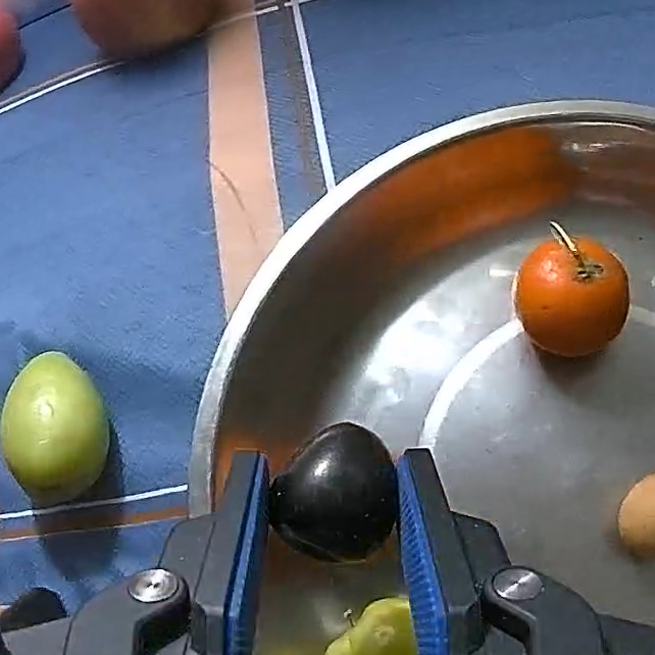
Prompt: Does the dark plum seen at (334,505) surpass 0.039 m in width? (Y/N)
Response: N

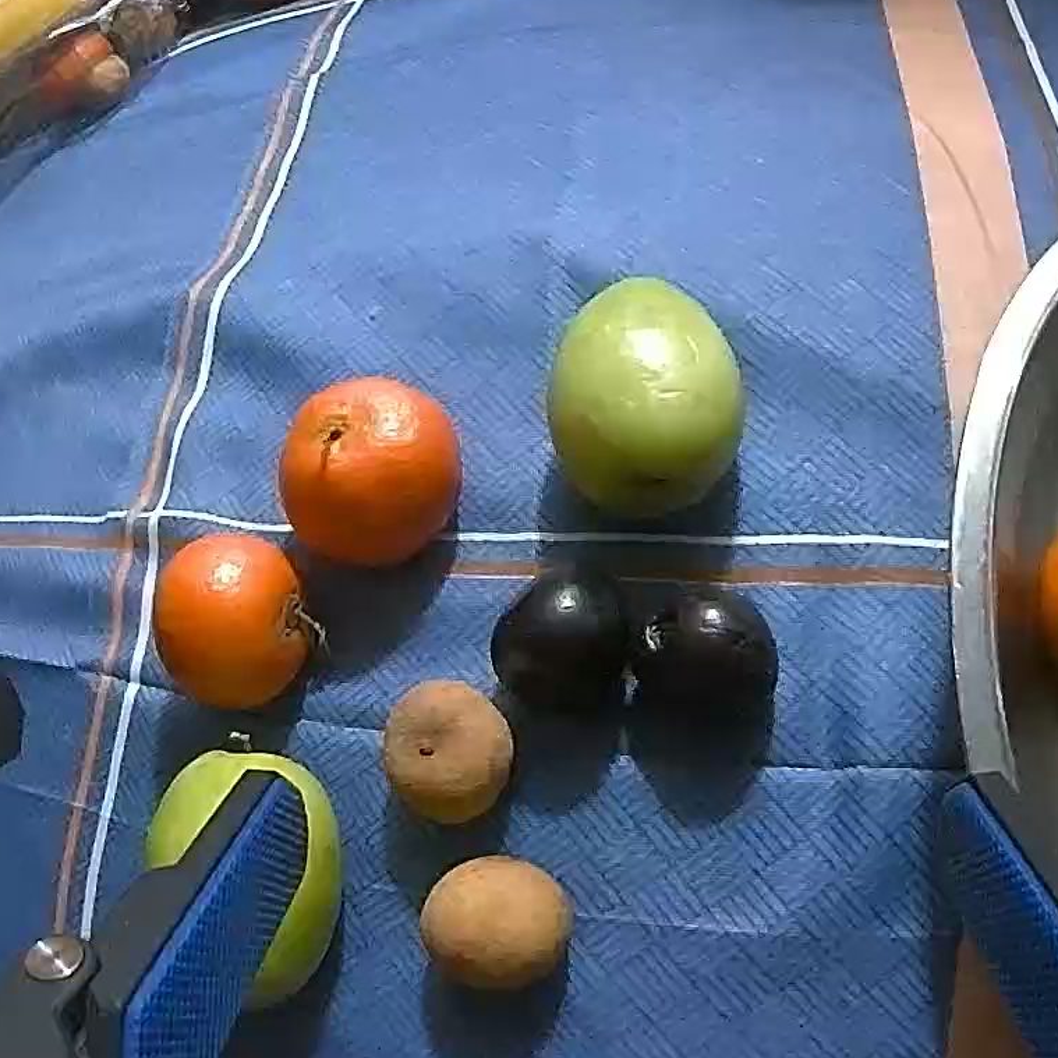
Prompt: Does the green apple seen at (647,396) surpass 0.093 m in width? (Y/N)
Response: N

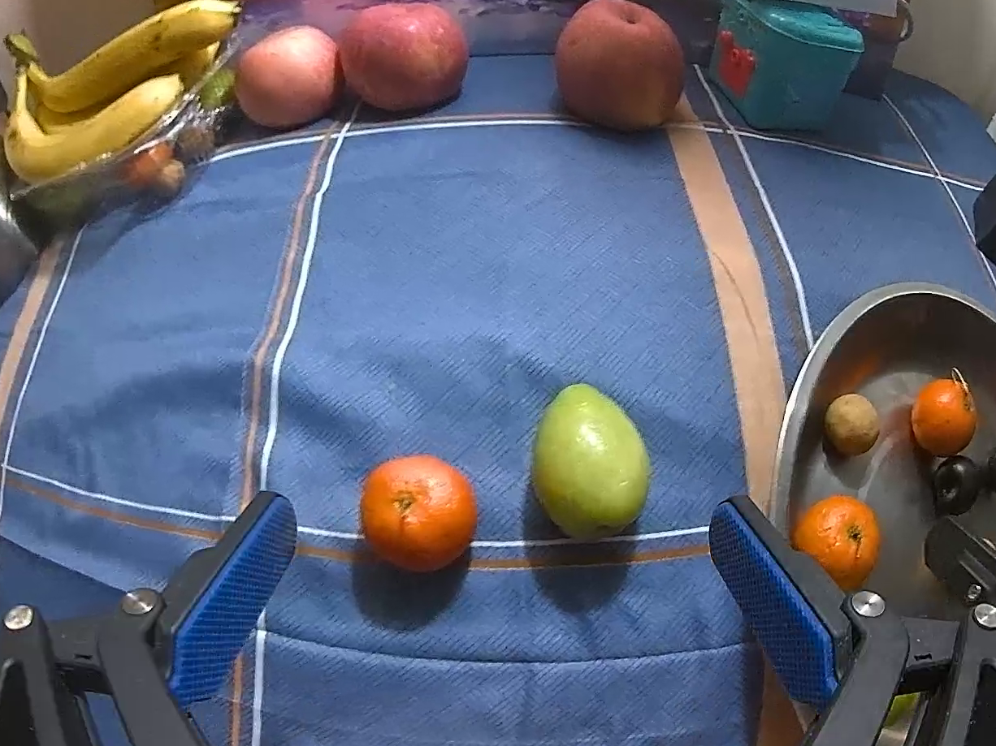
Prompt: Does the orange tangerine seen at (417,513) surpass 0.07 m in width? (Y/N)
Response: N

